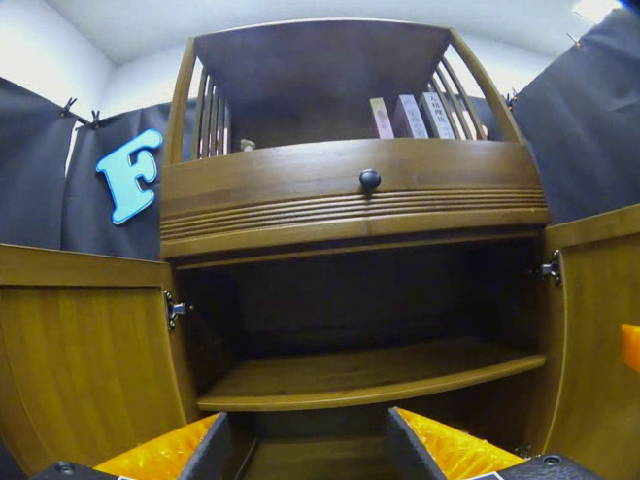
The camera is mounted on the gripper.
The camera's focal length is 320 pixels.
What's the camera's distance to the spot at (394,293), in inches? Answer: 29.7
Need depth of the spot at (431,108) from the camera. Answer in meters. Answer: 0.639
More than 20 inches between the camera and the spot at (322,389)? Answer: no
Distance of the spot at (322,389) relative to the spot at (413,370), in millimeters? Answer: 145
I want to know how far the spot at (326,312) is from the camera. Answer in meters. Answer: 0.746
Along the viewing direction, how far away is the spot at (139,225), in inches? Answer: 30.9
